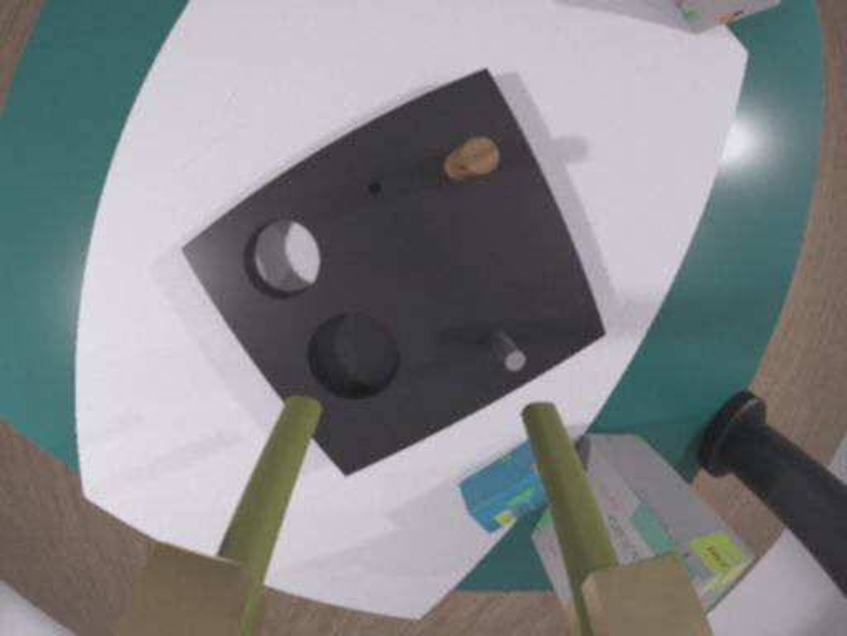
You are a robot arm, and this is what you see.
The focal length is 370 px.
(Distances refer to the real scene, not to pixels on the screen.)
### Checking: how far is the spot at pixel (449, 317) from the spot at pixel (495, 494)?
11 centimeters.

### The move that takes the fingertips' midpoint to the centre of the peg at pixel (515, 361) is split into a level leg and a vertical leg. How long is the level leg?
4 centimeters.

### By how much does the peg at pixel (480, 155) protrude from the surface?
4 centimeters.

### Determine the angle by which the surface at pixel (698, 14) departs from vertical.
0 deg.

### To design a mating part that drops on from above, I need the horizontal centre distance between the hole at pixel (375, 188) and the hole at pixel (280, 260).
5 centimeters.

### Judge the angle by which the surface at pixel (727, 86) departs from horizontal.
0 deg.

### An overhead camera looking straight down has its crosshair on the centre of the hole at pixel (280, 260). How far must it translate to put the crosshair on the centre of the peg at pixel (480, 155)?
9 centimeters.

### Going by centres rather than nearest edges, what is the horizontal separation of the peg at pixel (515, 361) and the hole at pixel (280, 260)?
11 centimeters.

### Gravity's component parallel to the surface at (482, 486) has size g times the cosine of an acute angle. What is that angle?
0 deg.

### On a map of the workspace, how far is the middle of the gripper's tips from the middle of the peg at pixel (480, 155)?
9 centimeters.

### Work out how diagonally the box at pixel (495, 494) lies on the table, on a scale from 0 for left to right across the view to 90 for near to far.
34 deg.

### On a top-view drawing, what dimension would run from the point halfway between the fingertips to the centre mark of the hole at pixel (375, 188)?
8 centimeters.

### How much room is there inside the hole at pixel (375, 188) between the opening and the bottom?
1 centimeter.

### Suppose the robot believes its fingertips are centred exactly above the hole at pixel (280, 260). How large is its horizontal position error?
8 centimeters.

